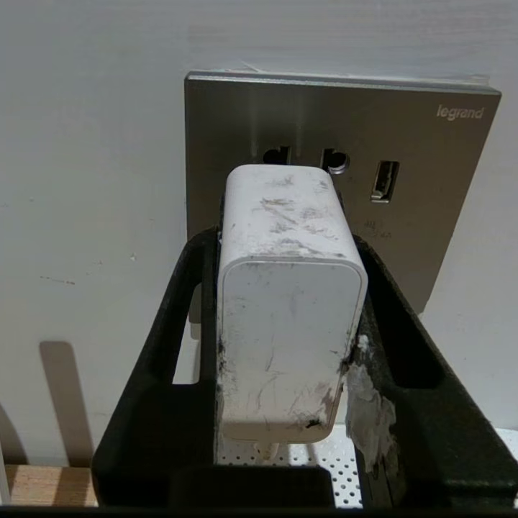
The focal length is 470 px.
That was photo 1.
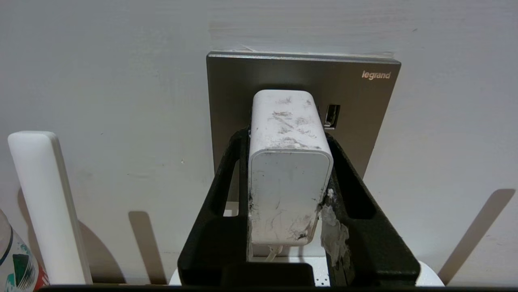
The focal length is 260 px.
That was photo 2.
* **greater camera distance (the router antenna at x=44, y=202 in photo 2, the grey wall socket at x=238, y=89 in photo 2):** the grey wall socket
